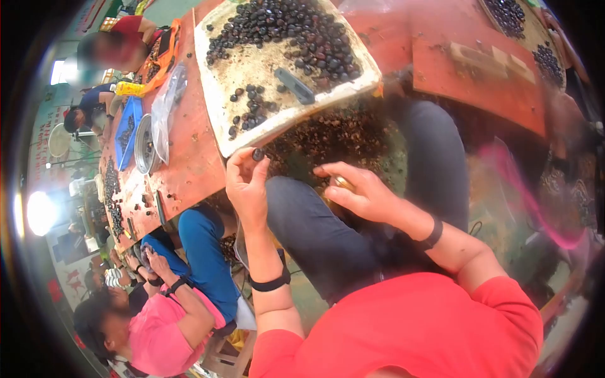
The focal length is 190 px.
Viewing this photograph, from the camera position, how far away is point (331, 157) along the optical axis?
797 millimetres

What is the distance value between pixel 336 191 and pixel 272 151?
0.658 metres

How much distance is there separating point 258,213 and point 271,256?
0.300 feet

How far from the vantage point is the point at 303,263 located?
441 millimetres

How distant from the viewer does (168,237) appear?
35.48 inches

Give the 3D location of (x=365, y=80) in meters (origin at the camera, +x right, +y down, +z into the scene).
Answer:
(0.108, -0.238, 0.359)

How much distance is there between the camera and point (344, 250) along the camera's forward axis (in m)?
0.413

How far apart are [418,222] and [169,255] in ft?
3.128

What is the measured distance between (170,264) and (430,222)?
0.883 metres

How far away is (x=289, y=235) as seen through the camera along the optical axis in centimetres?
42.6

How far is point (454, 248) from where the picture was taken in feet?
0.869

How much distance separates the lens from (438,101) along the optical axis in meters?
0.645

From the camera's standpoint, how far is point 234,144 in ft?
1.499

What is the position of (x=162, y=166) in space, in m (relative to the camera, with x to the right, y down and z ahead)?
(-0.586, -0.093, 0.568)

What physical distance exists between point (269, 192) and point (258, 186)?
0.458 feet

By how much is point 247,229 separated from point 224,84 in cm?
43.1

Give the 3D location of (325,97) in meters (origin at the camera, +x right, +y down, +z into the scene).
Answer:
(0.022, -0.206, 0.391)

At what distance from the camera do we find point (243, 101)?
1.501ft
